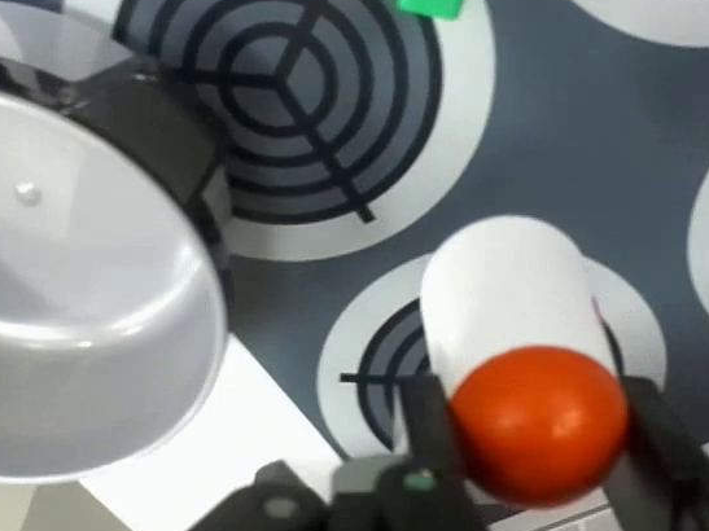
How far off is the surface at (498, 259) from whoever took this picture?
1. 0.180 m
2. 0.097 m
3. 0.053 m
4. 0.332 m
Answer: 1
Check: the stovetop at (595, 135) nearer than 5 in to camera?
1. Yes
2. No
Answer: 2
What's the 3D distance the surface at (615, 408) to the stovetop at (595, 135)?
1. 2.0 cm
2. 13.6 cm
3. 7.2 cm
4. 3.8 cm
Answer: 2
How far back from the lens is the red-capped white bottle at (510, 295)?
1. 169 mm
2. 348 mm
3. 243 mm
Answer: 1
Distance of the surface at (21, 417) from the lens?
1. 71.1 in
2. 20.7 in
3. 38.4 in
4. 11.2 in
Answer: 4
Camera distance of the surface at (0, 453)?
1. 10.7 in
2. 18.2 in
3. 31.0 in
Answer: 1
